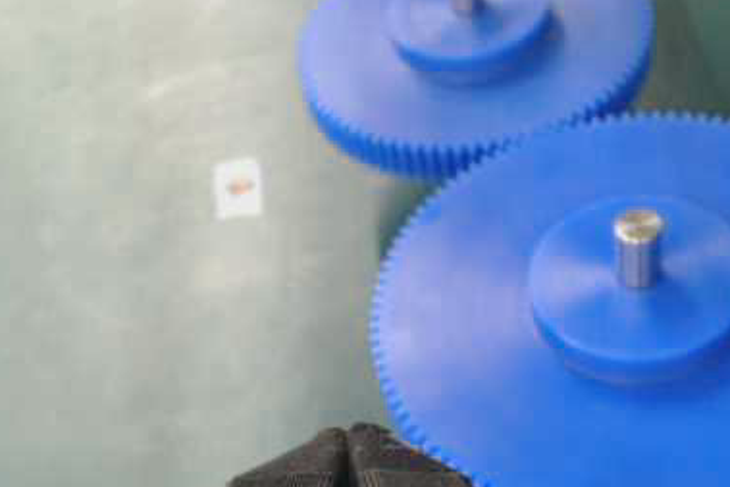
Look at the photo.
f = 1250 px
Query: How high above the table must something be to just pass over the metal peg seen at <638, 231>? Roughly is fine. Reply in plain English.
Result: It reaches 8 cm.
